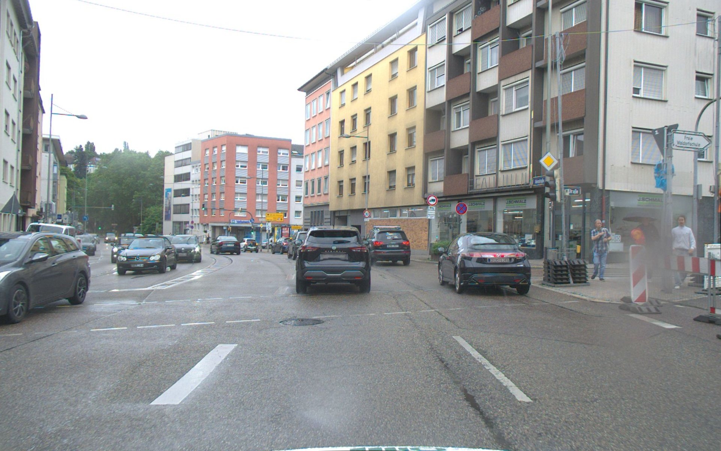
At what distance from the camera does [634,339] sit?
8.43 m

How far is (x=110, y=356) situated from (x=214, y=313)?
3753 millimetres

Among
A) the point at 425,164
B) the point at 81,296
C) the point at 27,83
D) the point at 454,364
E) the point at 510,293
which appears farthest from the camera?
the point at 27,83

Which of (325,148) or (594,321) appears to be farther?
(325,148)

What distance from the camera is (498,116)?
33.7m

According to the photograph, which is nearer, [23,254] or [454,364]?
[454,364]

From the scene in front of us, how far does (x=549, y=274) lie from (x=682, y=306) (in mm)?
5011

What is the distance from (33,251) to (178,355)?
19.6 ft

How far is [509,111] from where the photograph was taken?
108ft

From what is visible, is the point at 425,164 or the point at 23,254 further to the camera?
the point at 425,164

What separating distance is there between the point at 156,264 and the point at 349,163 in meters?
34.2

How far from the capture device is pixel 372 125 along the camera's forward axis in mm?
51084

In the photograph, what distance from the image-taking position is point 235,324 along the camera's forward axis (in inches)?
386

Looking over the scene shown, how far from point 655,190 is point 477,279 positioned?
18.4 meters

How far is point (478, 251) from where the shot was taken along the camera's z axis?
14055 mm

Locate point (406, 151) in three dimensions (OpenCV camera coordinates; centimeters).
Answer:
(298, -496, 4487)

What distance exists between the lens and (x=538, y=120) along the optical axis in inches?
1216

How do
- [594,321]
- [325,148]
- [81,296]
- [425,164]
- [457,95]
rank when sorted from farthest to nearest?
[325,148] → [425,164] → [457,95] → [81,296] → [594,321]

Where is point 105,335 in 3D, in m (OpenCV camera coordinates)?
(-3.85, 1.59, 8.95)

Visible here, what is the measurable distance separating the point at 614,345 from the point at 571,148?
2281cm

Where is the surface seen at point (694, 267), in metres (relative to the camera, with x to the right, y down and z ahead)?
(5.76, 0.77, 10.66)

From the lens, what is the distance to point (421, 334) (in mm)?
8891

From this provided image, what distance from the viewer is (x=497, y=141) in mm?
34291
